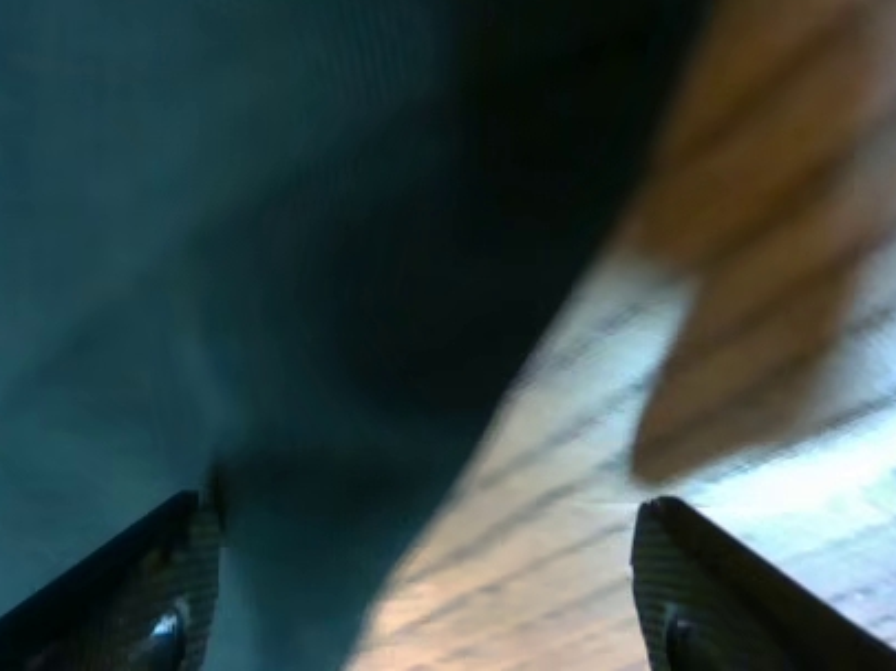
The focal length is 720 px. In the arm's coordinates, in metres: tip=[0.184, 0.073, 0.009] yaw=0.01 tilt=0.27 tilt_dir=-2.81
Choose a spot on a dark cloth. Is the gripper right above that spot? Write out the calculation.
Dark cloth: pixel (188, 137)
Going straight down, the gripper lands at: (456, 431)
Error right in the image ≈ -0.039 m
Error up in the image ≈ 0.044 m
Image right, in the arm's axes = (cos(yaw), sin(yaw)) = (cos(0.01), sin(0.01)) = (1.000, 0.010)
Image up, in the arm's axes = (-sin(yaw), cos(yaw)) = (-0.010, 1.000)
Move = error right × image right + error up × image up = -0.039 × (1.000, 0.010) + 0.044 × (-0.010, 1.000) = (-0.039, 0.044) m
New position = tip + move = (0.184, 0.073) + (-0.039, 0.044) = (0.145, 0.117) m
Distance to move = √((-0.039)² + 0.044²) = 0.059 m
Lined up (within 0.02 m)? 0.059 ≥ 0.02, so no
